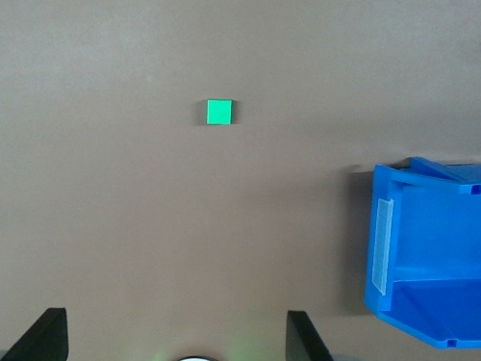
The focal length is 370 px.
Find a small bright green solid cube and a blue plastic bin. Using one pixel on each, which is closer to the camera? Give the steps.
Small bright green solid cube: pixel (218, 107), depth ≈ 55.4 cm
Blue plastic bin: pixel (436, 265), depth ≈ 63.9 cm
Comparison: 55.4 < 63.9
Closer to the camera: small bright green solid cube
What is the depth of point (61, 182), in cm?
63.8
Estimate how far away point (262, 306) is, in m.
0.684
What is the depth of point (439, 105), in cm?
56.4
